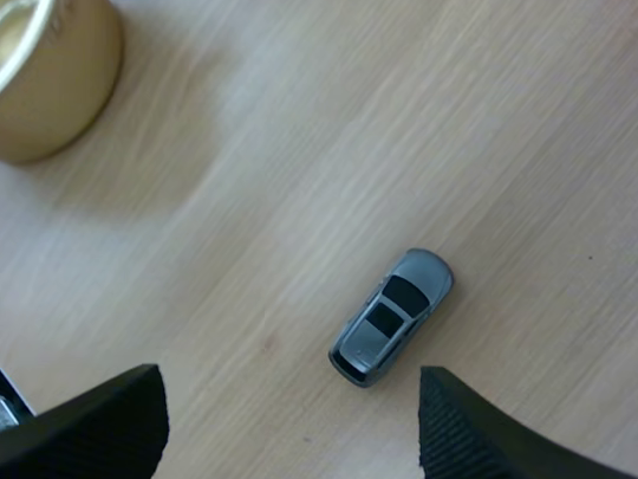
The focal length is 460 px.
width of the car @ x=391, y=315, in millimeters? My estimate is 25 mm.
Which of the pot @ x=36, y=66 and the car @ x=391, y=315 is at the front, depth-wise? That would be the car.
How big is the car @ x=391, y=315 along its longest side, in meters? It's 0.067 m long.
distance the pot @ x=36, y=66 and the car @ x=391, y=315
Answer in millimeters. approx 213 mm
